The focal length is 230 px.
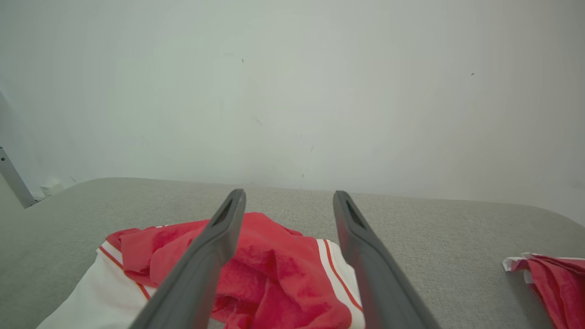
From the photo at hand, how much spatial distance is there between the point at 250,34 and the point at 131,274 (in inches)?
22.59

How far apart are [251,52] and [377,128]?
15.09 inches

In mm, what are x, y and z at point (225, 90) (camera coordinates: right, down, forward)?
(-186, -263, 634)

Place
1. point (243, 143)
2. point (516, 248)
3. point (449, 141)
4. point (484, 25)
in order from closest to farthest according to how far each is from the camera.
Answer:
point (516, 248), point (484, 25), point (449, 141), point (243, 143)

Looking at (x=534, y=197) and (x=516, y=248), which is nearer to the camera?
(x=516, y=248)

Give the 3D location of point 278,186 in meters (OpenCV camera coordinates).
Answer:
(-0.042, 0.010, 0.738)

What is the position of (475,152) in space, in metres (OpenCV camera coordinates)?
(0.472, -0.078, 0.560)

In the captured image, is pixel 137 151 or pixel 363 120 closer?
pixel 363 120

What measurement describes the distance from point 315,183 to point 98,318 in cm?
57.2

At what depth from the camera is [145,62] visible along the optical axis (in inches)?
25.66

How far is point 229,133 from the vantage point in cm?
69.0

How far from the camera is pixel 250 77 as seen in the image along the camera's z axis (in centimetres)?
60.3

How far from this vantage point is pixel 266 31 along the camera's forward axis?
0.55 metres

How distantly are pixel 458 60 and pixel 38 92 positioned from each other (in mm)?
1357

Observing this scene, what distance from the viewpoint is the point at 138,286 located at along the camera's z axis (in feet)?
0.79

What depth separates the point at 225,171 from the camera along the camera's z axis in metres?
0.76

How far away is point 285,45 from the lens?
0.55 meters

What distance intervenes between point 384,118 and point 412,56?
5.79 inches

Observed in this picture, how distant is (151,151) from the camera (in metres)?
0.79

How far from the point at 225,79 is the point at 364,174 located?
477 mm

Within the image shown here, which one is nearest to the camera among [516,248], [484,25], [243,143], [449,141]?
[516,248]

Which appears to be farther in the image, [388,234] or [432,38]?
[432,38]

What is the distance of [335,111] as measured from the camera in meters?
0.59
